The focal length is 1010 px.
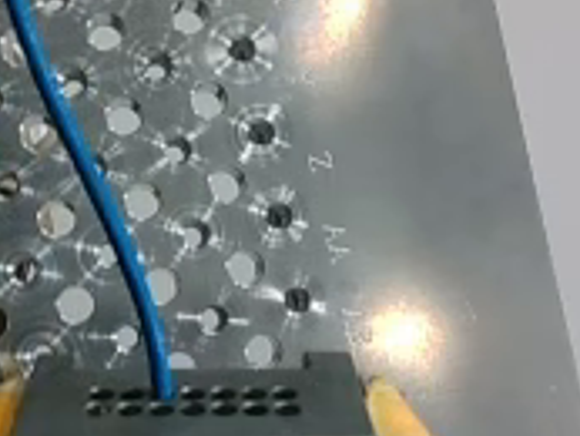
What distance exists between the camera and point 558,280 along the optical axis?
10.34 inches

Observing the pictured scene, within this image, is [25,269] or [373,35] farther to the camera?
[373,35]

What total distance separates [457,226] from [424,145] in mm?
21

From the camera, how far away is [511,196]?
24.8cm

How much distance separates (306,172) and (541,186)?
0.063 meters

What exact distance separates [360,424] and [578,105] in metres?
0.174

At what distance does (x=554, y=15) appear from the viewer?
26.5 centimetres

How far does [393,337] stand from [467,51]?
0.070 m

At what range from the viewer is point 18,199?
0.224m

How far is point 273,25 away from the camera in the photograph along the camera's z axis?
0.240 m

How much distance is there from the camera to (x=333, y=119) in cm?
24.1

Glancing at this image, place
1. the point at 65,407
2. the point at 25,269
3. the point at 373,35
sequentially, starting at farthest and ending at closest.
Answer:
the point at 373,35, the point at 25,269, the point at 65,407

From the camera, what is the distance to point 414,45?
0.247 metres

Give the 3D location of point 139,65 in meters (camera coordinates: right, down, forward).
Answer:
(-0.035, -0.035, 0.233)

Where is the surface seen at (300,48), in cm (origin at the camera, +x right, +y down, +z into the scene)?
(0.2, -4.0, 24.1)

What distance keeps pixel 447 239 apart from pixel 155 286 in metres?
0.070

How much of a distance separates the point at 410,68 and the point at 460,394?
0.254 feet

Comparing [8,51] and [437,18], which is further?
[437,18]

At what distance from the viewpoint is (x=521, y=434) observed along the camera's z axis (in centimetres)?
24.2

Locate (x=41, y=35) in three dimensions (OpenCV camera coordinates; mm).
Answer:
(-57, -42, 229)

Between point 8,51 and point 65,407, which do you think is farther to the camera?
point 8,51

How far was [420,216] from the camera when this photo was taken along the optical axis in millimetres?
243

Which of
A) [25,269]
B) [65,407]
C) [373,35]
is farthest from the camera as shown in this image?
[373,35]
